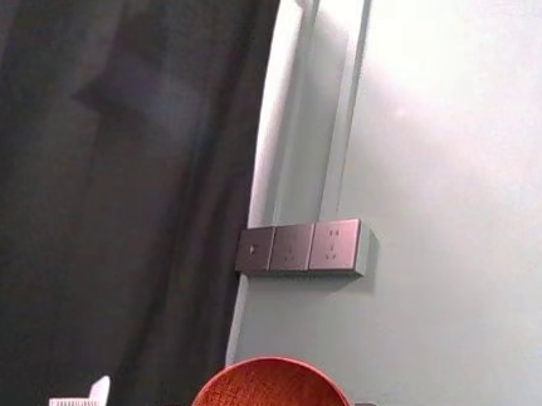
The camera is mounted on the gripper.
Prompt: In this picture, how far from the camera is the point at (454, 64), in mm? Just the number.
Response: 853

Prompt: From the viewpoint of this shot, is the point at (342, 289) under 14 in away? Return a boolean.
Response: False

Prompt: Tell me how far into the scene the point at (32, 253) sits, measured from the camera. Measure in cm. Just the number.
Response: 77.5

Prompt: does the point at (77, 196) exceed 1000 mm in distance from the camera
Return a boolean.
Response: False

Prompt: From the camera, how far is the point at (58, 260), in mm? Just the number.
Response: 796

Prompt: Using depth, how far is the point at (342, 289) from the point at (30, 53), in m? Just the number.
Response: 0.650

